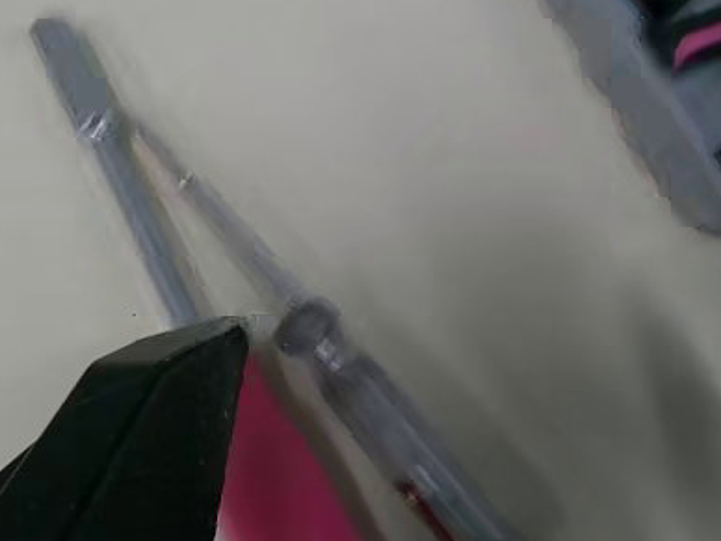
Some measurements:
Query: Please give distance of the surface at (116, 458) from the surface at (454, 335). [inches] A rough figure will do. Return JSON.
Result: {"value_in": 4}
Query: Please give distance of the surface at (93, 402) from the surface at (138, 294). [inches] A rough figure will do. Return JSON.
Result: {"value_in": 3}
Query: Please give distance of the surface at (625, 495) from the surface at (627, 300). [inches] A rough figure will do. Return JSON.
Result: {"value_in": 2}
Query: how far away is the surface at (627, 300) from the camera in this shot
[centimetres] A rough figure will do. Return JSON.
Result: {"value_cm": 17}
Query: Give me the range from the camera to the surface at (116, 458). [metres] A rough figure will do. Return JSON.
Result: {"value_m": 0.07}
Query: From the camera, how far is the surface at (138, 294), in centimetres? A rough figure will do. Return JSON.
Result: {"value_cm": 15}
